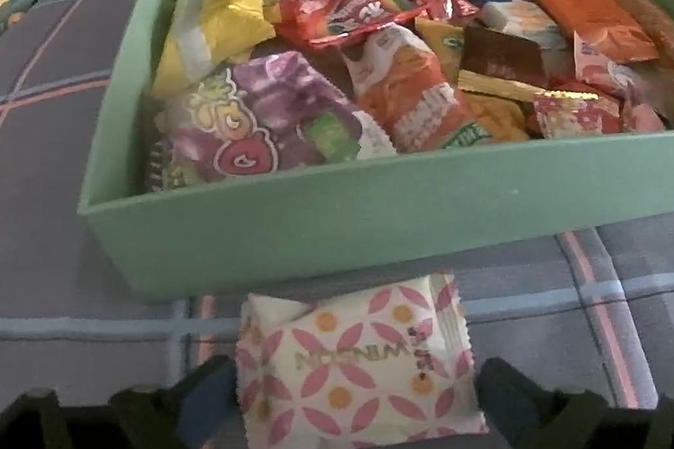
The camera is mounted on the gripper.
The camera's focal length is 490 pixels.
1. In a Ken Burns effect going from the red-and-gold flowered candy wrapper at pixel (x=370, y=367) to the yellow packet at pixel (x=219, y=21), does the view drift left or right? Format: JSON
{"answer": "left"}
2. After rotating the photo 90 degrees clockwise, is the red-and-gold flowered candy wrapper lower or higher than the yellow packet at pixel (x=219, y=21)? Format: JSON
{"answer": "lower"}
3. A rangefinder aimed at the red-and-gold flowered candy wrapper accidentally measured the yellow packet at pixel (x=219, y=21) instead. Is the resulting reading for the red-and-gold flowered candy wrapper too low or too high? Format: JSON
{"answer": "too high"}
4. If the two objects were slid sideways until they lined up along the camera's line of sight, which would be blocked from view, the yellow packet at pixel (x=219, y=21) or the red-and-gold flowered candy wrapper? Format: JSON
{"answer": "the yellow packet"}
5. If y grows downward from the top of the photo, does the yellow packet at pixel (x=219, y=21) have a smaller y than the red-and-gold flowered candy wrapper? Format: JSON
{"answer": "yes"}
